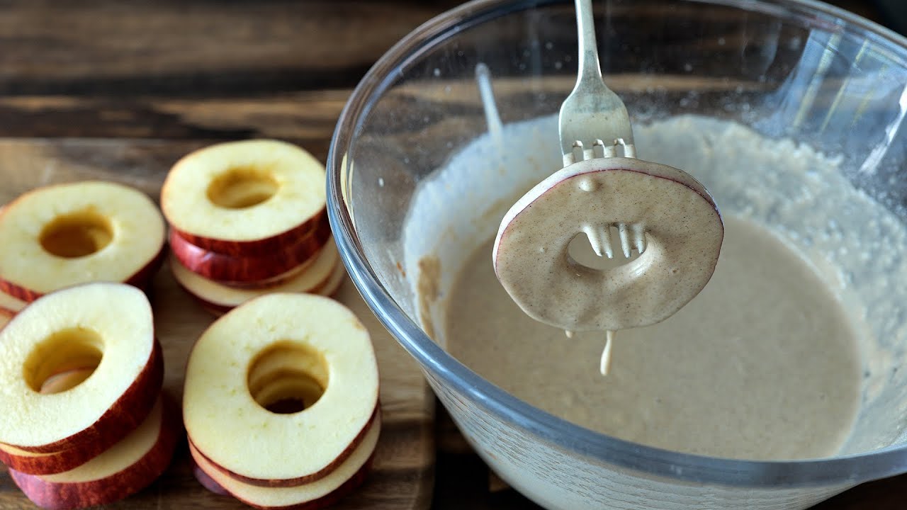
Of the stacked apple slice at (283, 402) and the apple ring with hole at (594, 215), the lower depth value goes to the apple ring with hole.
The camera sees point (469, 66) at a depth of 546 mm.
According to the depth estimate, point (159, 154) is 613 mm from the camera.
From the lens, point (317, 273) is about 557 mm away.
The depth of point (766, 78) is 563 mm.
